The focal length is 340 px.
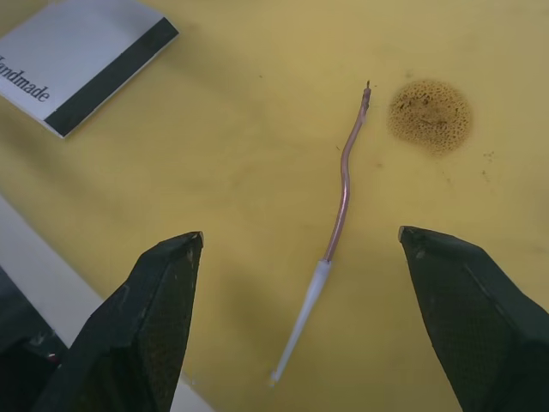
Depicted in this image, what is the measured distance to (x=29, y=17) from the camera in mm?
189

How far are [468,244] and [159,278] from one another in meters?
0.073

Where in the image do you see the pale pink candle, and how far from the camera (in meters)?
(345, 194), 0.142 meters

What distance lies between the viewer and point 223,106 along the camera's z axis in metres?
0.162

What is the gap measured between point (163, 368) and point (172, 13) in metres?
0.190

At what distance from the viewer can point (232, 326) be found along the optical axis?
0.123m

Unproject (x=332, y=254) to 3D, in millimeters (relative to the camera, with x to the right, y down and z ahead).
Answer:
(23, 18, 132)

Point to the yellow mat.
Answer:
[214,172]

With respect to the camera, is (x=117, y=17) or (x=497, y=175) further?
(x=117, y=17)

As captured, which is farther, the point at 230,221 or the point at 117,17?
the point at 117,17

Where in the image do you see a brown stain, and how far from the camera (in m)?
[429, 115], 0.154 m

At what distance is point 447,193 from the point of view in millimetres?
140

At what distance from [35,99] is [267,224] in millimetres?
131

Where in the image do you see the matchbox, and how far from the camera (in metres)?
(87, 60), 0.172 metres

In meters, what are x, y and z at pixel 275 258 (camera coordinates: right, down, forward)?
(0.000, 0.020, 0.133)

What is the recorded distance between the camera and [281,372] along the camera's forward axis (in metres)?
0.115

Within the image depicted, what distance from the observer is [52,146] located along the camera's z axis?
0.161 meters

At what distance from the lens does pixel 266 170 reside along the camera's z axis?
0.148 metres

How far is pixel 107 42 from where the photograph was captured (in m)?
0.176

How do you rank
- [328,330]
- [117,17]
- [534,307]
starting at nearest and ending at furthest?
[534,307] → [328,330] → [117,17]

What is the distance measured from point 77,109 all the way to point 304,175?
0.381 ft
